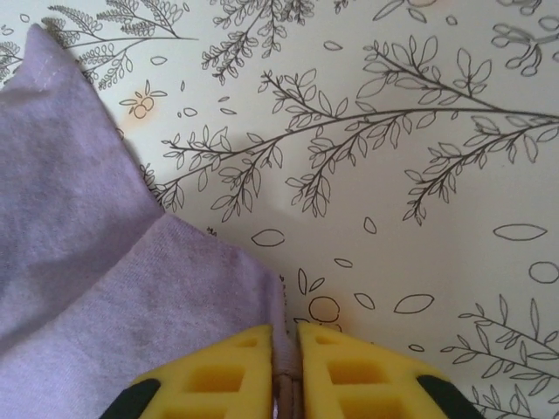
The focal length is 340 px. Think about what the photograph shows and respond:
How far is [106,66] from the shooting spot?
0.125 metres

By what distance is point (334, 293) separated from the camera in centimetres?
9.8

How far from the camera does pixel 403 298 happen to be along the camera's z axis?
0.093m

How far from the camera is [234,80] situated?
0.110 metres

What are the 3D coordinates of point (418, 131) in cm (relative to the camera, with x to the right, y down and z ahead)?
(3.7, -2.1, 9.3)

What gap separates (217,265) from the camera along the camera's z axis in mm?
99

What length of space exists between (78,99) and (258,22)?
7.0 centimetres

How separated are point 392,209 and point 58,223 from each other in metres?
0.108

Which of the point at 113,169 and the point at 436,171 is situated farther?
the point at 113,169

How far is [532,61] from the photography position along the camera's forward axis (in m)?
0.086

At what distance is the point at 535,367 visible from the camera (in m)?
0.083

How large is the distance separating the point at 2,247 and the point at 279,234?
3.63 inches

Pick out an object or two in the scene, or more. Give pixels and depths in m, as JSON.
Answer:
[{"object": "lilac hem", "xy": [201, 288], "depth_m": 0.097}]

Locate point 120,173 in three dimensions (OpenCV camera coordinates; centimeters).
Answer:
(-5.5, -1.2, 11.6)

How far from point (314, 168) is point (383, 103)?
27 millimetres

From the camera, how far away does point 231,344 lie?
7.7cm

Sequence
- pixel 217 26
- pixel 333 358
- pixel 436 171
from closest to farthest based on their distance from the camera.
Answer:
pixel 333 358 → pixel 436 171 → pixel 217 26
